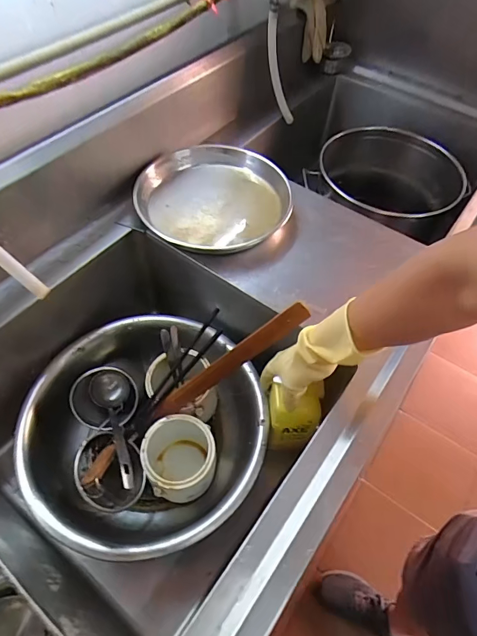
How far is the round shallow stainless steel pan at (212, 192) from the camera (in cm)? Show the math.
Edges: (132, 199), (292, 199)
Physical span ≈ 32.1 cm
Apparent span = 292 - 132 = 160 px
Focal length ≈ 400 px
Distance from the camera = focal length * physical span / apparent span = 400 * 32.1 / 160 = 80.2 cm
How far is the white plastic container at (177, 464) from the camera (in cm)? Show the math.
Edges: (177, 414), (177, 504)
Physical span ≈ 16.7 cm
Apparent span = 504 - 414 = 90 px
Distance from the camera = focal length * physical span / apparent span = 400 * 16.7 / 90 = 74.2 cm
